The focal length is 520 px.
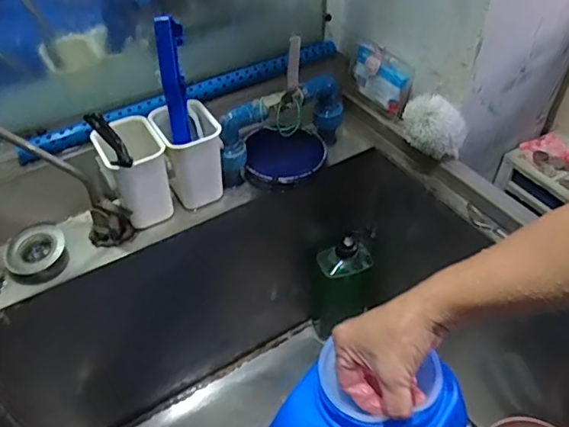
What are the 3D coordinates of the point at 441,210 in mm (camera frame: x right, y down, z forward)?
(214, -4, 708)

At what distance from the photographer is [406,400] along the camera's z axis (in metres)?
0.417

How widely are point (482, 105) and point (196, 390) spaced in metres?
0.658

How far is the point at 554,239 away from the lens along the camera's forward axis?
37.7cm

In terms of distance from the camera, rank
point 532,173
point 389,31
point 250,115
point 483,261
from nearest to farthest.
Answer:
1. point 483,261
2. point 250,115
3. point 389,31
4. point 532,173

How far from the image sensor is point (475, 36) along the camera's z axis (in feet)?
2.083

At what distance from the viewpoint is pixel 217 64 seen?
733mm

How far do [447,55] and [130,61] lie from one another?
1.436 ft

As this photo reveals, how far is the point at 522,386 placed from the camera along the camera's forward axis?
0.857m

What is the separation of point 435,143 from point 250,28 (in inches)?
12.20

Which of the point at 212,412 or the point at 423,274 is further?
the point at 212,412

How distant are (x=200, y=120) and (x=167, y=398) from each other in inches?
20.06

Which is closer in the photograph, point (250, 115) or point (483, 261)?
point (483, 261)

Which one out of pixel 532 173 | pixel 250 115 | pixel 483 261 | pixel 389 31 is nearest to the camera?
pixel 483 261

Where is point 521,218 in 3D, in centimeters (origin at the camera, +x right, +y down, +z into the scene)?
(29.0, 0.6, 63.6)

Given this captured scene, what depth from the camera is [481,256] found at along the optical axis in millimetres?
413

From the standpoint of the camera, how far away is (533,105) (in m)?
0.831

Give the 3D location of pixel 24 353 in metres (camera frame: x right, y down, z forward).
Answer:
(-0.442, 0.237, 0.881)

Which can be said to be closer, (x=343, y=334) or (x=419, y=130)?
(x=343, y=334)

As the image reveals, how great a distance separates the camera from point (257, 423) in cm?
87.1

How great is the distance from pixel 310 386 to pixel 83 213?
37.6 cm

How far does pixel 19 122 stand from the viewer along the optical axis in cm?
66.4

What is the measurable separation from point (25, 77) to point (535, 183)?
2.557 feet
